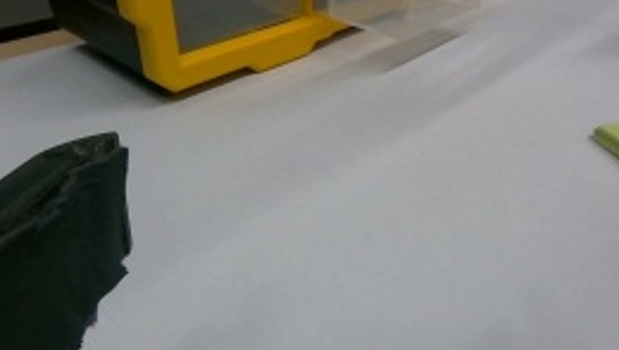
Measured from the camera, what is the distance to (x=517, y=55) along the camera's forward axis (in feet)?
1.279

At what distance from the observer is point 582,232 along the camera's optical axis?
22.6 centimetres

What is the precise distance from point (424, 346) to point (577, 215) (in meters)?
0.108

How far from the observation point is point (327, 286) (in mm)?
203

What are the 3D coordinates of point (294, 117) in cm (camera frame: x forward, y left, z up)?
(31.4, 0.9, 3.5)

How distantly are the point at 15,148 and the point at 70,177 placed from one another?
0.243m

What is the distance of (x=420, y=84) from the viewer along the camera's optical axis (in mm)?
350

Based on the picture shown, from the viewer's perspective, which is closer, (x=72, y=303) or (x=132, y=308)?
(x=72, y=303)

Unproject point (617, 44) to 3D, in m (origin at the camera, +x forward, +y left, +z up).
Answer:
(0.407, -0.256, 0.108)

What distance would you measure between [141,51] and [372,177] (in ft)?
0.532

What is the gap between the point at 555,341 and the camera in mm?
181

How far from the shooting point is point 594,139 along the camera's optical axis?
28.8 cm

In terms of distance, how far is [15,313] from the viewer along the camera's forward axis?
2.61 inches

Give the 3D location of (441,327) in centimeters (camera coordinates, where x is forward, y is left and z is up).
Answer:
(18.7, -4.8, -5.4)

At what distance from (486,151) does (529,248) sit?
0.250ft

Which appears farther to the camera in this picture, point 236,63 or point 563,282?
point 236,63

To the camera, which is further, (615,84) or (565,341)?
(615,84)

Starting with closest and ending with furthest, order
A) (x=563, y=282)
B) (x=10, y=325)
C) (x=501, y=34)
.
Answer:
(x=10, y=325)
(x=563, y=282)
(x=501, y=34)

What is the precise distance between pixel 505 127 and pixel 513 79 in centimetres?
7.3

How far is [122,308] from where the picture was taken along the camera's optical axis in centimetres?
19.6

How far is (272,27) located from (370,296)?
0.240 metres

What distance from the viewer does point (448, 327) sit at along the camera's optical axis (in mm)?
187

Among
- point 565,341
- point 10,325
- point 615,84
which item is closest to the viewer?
point 10,325
